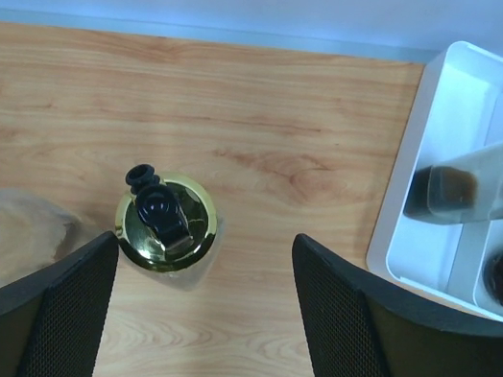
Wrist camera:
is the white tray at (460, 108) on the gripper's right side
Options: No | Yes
Yes
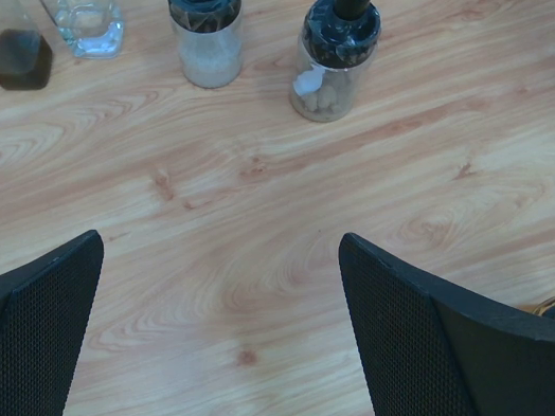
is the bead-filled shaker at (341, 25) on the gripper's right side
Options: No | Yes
Yes
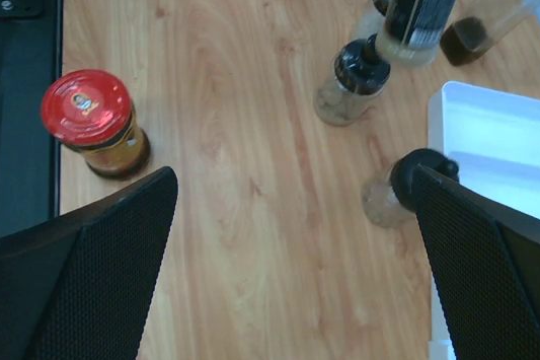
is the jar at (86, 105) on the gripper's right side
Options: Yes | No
No
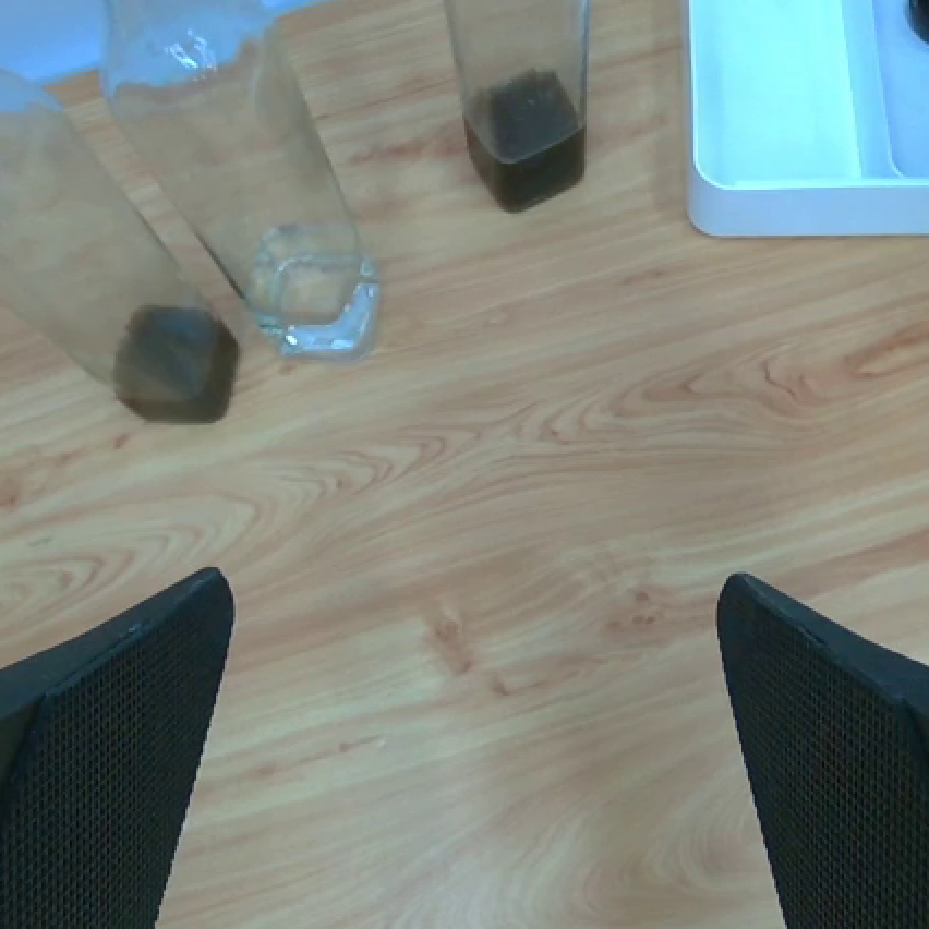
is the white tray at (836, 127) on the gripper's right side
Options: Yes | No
Yes
